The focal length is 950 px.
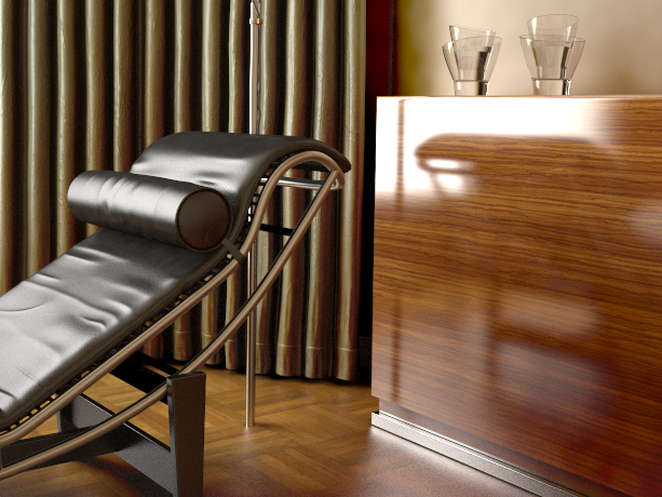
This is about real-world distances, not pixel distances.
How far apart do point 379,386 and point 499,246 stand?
0.60m

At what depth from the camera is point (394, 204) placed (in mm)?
2500

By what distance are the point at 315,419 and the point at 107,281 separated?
0.90 meters

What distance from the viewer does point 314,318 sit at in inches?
119

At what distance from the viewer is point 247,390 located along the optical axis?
2.63 m

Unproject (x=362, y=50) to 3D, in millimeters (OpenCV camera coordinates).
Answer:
(97, -615, 2920)

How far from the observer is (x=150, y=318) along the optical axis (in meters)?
1.85

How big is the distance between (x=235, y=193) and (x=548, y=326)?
75 cm

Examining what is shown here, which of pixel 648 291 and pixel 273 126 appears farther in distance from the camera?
pixel 273 126

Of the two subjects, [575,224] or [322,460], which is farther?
[322,460]

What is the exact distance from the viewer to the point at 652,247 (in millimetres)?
1881

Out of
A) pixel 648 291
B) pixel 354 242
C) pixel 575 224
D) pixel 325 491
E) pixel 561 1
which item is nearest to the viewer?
pixel 648 291

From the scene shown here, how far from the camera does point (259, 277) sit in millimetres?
3062

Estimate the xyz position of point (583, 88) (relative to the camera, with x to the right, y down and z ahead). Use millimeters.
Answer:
(677, -428, 2517)

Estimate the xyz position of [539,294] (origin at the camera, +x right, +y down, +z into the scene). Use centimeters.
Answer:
(46, 10, 213)

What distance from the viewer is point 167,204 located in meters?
1.89

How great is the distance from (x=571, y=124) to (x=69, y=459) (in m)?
1.28

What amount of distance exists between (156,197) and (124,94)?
1250mm

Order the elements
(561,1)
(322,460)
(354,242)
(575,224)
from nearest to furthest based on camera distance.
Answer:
1. (575,224)
2. (322,460)
3. (561,1)
4. (354,242)

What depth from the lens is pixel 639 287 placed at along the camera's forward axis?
1.92 metres

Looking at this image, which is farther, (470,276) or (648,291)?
(470,276)

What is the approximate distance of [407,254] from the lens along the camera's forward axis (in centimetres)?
247

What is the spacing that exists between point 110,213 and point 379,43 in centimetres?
137
